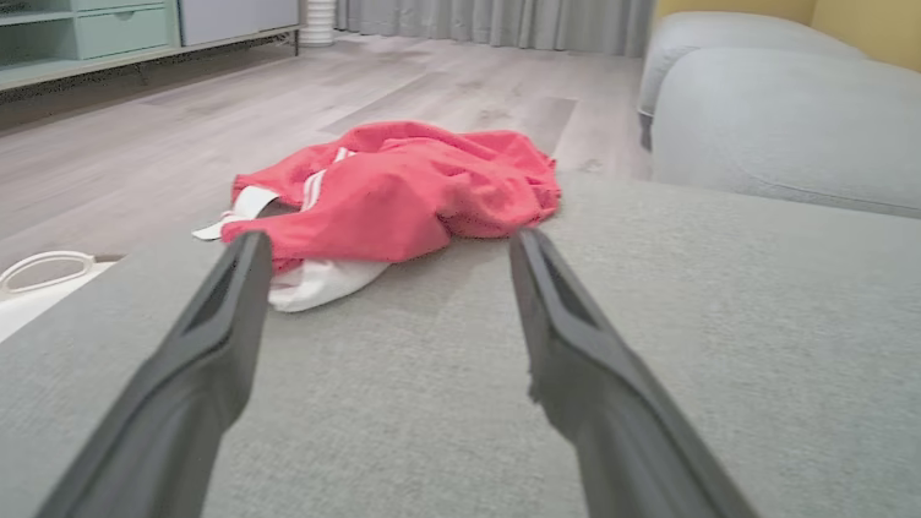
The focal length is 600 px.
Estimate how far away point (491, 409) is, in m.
0.260
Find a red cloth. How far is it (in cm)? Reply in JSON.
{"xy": [432, 184], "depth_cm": 33.4}
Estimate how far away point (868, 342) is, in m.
0.292
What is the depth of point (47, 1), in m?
1.878
